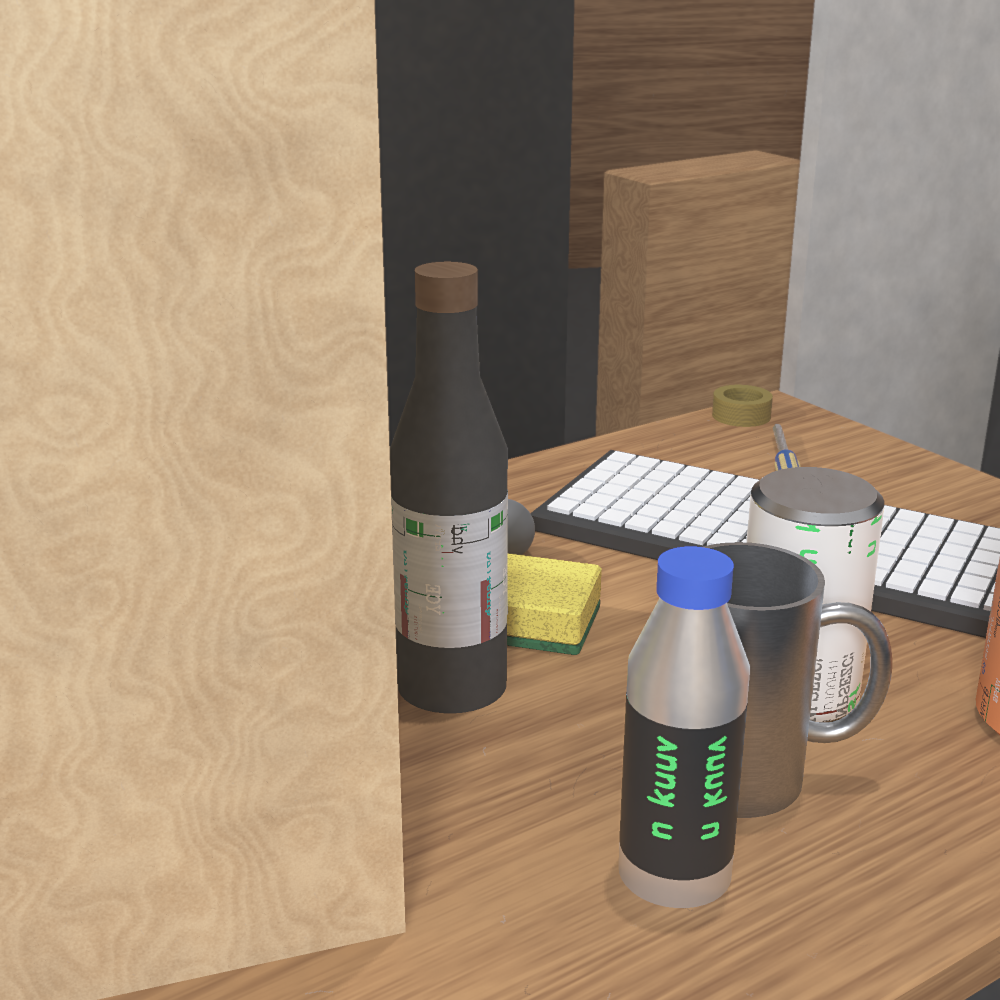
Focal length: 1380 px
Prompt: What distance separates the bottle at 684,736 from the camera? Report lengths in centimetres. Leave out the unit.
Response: 55

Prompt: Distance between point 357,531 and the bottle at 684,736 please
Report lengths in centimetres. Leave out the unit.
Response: 16

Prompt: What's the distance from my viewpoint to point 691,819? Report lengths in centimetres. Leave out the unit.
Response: 57

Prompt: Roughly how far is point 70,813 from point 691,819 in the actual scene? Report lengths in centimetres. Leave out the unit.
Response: 25

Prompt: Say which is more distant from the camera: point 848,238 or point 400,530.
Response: point 848,238

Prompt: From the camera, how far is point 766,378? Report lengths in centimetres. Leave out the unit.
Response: 231

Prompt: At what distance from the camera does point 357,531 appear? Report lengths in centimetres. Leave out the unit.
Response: 50

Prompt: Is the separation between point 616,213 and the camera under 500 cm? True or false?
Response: True.

